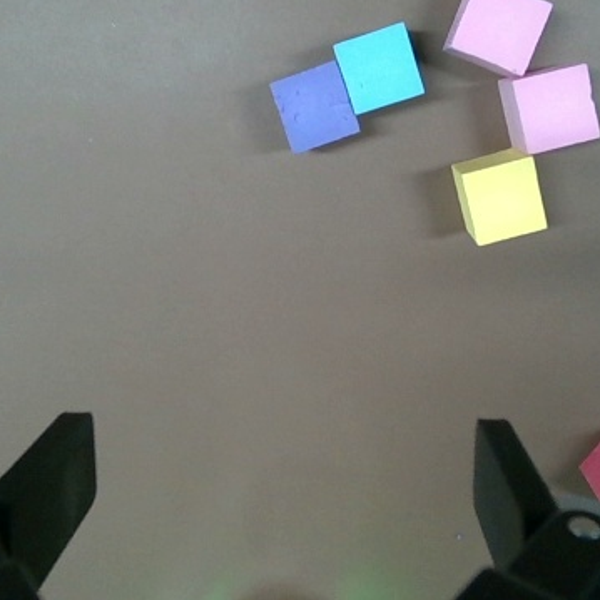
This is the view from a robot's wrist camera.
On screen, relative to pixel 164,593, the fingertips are higher.
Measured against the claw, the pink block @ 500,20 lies right.
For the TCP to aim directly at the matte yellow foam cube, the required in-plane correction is 15.1 cm to the right and 4.8 cm up.
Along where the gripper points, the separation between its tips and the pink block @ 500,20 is 36.5 cm.
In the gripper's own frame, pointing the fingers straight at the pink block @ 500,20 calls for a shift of 14.8 cm to the right and 17.9 cm up.
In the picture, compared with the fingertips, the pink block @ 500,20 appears higher.
